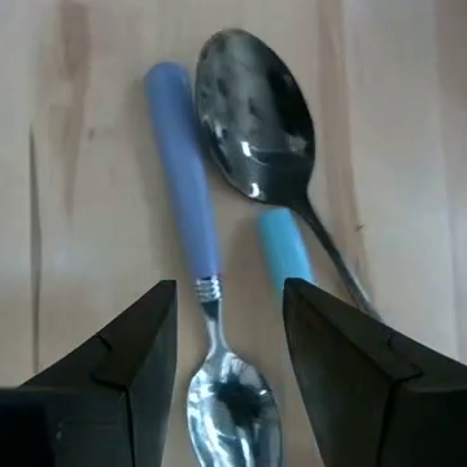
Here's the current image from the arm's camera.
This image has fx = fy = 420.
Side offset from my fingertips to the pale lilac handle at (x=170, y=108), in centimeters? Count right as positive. -2.2
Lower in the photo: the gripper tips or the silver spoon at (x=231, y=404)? the silver spoon at (x=231, y=404)
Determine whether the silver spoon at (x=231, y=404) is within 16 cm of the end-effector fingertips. yes
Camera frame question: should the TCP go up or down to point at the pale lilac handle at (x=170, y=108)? up
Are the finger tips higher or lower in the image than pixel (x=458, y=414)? higher
